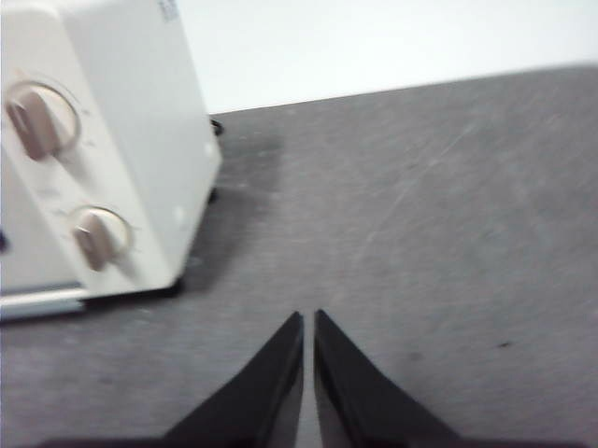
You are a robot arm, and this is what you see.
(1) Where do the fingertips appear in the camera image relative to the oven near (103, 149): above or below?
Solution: The fingertips appear below the oven near (103, 149) in the camera image.
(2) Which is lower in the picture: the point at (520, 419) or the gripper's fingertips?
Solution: In the picture, the point at (520, 419) appears lower than the gripper's fingertips.
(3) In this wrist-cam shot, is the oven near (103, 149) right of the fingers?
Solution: No
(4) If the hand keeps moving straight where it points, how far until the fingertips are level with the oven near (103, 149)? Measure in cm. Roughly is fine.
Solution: 13 cm in the pointing direction.
